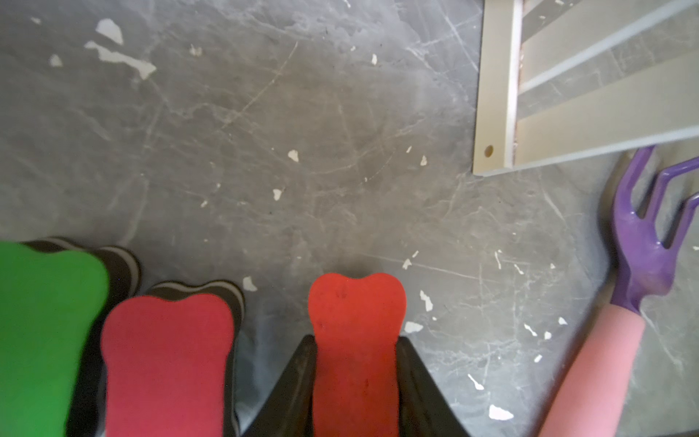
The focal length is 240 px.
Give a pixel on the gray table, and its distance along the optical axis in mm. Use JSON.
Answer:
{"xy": [302, 150], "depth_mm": 112}

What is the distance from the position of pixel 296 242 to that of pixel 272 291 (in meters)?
0.022

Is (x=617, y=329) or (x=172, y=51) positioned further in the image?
(x=617, y=329)

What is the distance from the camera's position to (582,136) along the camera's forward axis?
0.088m

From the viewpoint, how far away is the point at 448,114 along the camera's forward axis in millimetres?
130

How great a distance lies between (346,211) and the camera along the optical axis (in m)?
0.116

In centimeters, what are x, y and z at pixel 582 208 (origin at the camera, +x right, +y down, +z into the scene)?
(14.3, -0.2, 15.0)

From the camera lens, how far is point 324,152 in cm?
11.5

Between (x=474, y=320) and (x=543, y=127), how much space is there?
94 millimetres

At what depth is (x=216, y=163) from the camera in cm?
10.4

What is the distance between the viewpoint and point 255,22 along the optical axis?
109 millimetres

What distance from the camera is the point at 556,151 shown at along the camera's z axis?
0.097 m

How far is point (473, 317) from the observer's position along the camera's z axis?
13.1cm

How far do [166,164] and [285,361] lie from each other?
0.093m

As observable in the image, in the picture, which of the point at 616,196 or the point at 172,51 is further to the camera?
the point at 616,196

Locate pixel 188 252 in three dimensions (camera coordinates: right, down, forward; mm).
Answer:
(-67, 16, 101)

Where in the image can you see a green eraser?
(45, 321)

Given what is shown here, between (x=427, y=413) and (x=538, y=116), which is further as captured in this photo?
(x=538, y=116)

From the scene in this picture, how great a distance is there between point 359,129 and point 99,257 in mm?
109

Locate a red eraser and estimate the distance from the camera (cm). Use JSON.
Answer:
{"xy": [356, 314], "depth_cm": 9.2}
